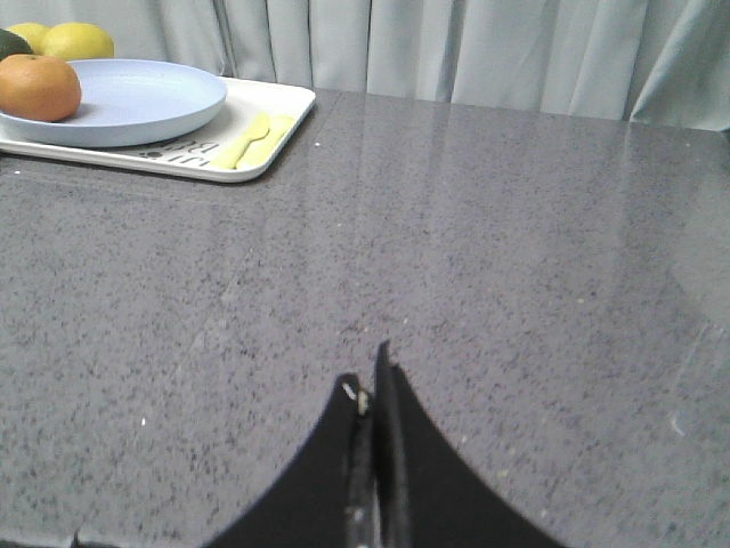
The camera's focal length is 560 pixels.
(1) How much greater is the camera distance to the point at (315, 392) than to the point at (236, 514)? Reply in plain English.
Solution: The gap is 58 millimetres.
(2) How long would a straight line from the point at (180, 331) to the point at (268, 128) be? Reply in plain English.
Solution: About 315 millimetres apart.
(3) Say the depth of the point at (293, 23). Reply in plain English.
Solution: It's 705 millimetres away.
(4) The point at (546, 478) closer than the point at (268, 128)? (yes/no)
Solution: Yes
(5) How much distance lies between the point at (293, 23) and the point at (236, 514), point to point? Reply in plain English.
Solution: ~624 millimetres
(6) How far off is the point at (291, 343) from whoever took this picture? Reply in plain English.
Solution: The point at (291, 343) sits about 311 millimetres away.
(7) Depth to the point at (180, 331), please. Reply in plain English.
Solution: Looks like 313 millimetres.
